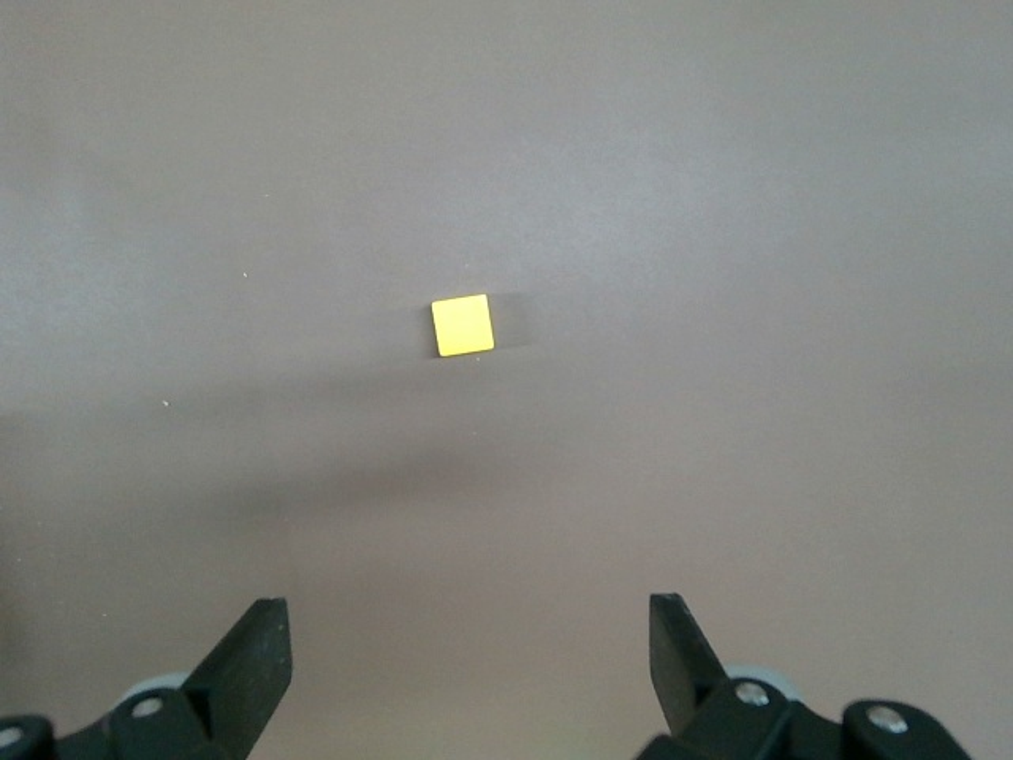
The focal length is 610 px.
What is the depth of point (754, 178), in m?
0.582
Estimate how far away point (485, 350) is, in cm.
60.2
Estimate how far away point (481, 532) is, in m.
0.632
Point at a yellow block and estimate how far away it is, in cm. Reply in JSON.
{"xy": [462, 320], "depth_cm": 55.7}
